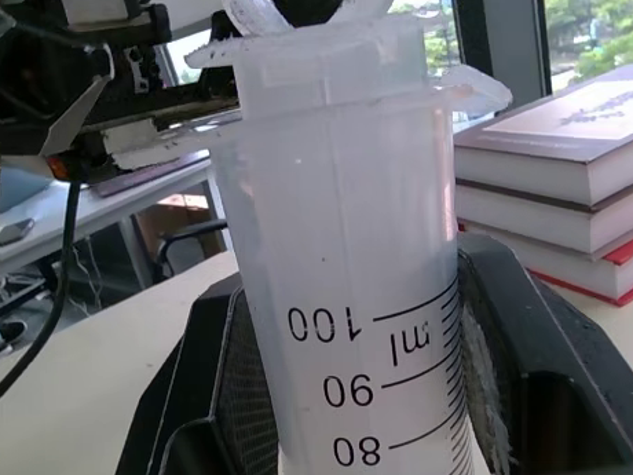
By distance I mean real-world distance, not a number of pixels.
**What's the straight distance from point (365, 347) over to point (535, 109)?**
455 mm

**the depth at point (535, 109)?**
472 mm

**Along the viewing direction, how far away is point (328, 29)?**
66 mm

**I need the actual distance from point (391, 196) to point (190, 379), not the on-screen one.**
34 mm

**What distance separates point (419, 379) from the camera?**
77 mm

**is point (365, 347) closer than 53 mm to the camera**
no

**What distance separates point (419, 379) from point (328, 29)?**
48 mm

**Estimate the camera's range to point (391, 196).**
69 mm

